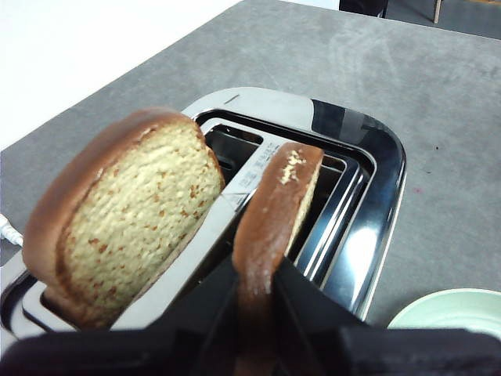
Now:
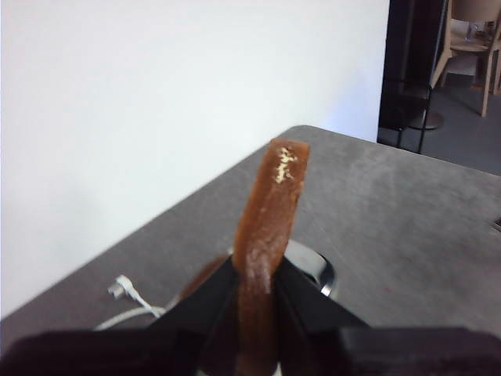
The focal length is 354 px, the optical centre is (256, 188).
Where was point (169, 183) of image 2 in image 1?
[63, 65]
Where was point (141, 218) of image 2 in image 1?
[22, 120]
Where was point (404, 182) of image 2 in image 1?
[404, 55]
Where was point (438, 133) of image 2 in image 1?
hidden
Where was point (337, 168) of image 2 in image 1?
[311, 43]
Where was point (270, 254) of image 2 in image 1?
moved
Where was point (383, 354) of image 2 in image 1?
on the gripper
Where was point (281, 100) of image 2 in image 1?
out of view
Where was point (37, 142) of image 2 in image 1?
out of view
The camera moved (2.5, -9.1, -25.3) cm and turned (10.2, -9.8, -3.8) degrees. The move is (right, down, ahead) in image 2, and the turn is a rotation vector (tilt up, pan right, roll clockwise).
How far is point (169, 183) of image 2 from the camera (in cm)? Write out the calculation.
Same point in image 1: (63, 65)
Lens distortion: small
With the camera's turn undone = (63, 65) rotated by (-10.2, 9.8, 3.8) degrees = (147, 129)
Shift in y = 129 − 183 = -54 px
Pixels from centre = 129 − 188 = -59 px
Depth = (focal length × move down − pixels from centre × move ahead) / shift = (354 × (-9.1) − (-59) × (-25.3)) / (-54) = (-3221.4 − 1492.7) / (-54) = -4714.1 / (-54) = 87.3 cm
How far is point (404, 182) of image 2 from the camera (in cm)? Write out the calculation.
Same point in image 1: (404, 55)
Lens distortion: small
With the camera's turn undone = (404, 55) rotated by (-10.2, 9.8, 3.8) degrees = (479, 127)
Shift in x = 479 − 404 = 75 px
Pixels from centre = 479 − 256 = 223 px
Depth = (focal length × move right − pixels from centre × move ahead) / shift = (354 × 2.5 − 223 × (-25.3)) / 75 = (885 − (-5641.9)) / 75 = 6526.9 / 75 = 87.0 cm
